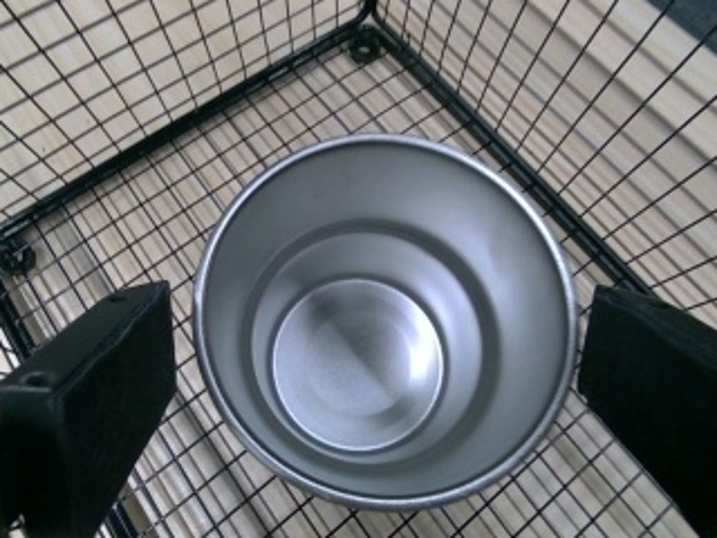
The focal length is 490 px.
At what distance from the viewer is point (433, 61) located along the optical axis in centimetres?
23.0

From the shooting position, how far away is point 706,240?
211mm

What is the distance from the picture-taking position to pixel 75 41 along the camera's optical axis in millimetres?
228

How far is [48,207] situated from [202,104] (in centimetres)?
7.9

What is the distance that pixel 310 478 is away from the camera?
8.8 cm

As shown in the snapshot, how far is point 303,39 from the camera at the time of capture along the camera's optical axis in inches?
9.28

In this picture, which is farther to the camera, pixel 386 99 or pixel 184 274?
pixel 386 99

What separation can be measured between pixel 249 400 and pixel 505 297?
2.53 inches

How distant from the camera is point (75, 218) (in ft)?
0.644

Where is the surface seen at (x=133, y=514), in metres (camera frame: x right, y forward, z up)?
(-0.077, 0.162, -0.084)

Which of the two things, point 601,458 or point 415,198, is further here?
point 601,458

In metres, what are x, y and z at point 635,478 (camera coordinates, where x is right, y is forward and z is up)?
(0.097, 0.177, -0.074)

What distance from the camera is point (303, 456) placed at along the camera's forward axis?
0.329 feet

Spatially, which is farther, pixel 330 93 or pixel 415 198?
pixel 330 93

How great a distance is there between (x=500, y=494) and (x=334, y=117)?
166 mm

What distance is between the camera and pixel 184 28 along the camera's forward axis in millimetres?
234

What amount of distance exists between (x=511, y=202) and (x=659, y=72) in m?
0.183
